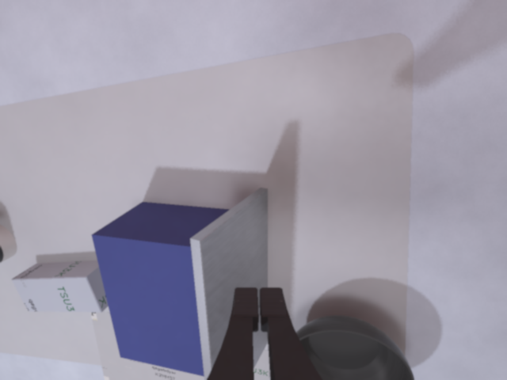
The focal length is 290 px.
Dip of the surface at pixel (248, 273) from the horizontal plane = 77 degrees
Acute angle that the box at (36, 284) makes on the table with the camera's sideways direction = 12 degrees
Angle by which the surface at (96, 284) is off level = 90 degrees
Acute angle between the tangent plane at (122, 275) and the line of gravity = 90 degrees
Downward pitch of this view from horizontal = 66 degrees
